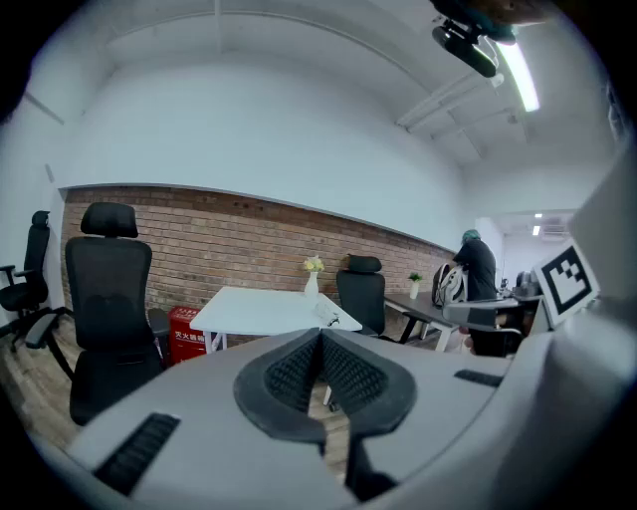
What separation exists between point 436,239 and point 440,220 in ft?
0.973

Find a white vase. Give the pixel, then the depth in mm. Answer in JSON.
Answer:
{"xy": [311, 283], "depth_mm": 1108}

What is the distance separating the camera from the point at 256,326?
1.947ft

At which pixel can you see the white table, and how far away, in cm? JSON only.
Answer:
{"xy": [253, 307], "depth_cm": 77.6}

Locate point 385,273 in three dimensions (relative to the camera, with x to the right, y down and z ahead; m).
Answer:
(0.742, 0.211, 1.552)

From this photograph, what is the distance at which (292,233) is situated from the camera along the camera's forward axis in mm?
1183

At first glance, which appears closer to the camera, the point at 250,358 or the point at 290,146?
the point at 250,358

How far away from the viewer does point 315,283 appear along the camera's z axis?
1112mm

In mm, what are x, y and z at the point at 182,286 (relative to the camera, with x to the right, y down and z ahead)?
(-1028, 246, 904)

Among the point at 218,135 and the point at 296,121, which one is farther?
the point at 296,121

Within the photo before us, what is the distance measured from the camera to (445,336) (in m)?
0.815

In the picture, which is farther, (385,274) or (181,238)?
(385,274)

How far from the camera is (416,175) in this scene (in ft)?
4.905

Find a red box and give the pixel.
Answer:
[185,335]

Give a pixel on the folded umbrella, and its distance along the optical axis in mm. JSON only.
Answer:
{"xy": [329, 317], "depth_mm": 697}

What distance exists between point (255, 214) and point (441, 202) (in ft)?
7.725

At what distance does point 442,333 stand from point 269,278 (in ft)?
4.550

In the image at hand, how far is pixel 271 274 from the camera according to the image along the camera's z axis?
1144mm

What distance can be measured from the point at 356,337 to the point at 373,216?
1.345m

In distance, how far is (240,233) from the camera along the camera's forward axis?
1.048 metres

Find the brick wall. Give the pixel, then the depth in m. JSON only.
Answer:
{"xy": [230, 249], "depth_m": 1.029}

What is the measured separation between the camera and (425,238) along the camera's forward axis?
158.3 centimetres
